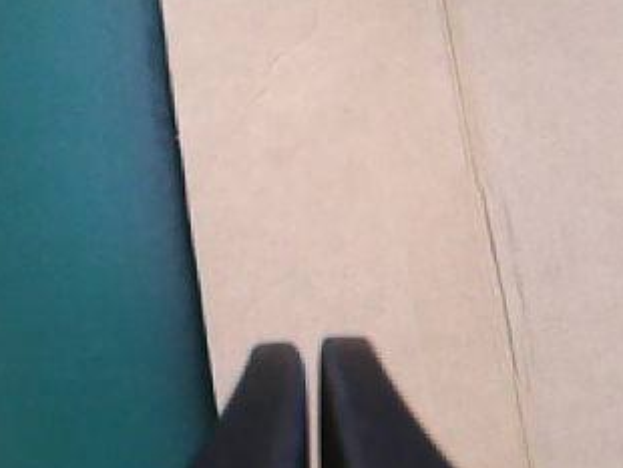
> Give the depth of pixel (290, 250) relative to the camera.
In this image, the depth of pixel (290, 250) is roughly 32.2 cm.
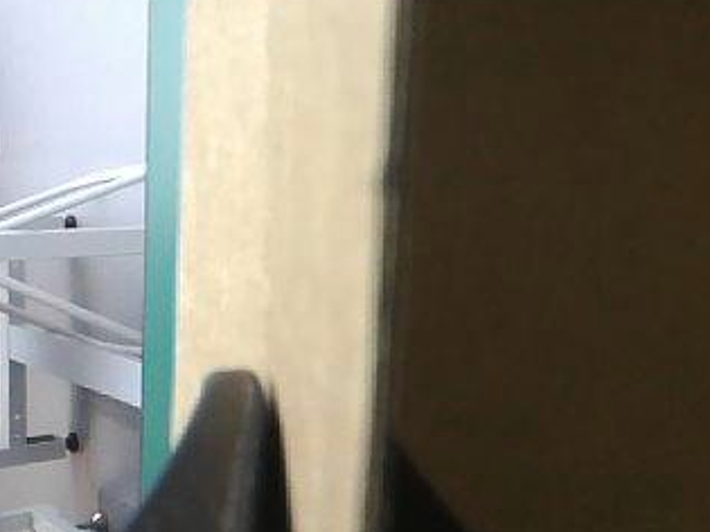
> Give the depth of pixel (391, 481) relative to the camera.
In this image, the depth of pixel (391, 481) is roughly 9.5 cm.
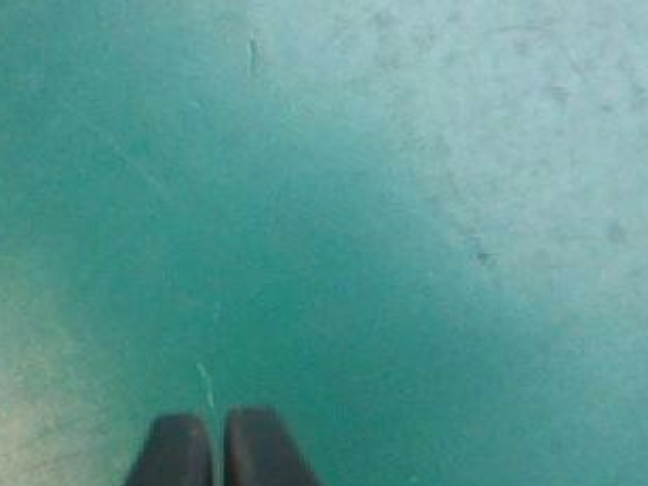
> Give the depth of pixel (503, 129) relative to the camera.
In this image, the depth of pixel (503, 129) is roughly 21.2 cm.
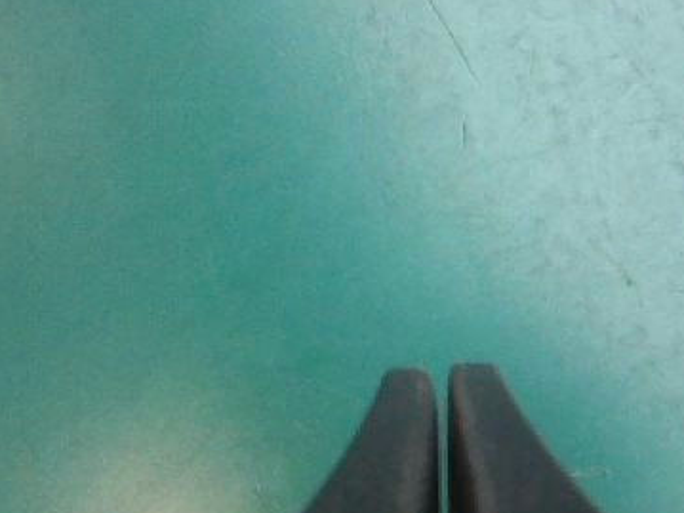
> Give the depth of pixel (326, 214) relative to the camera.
In this image, the depth of pixel (326, 214) is roughly 27.0 cm.
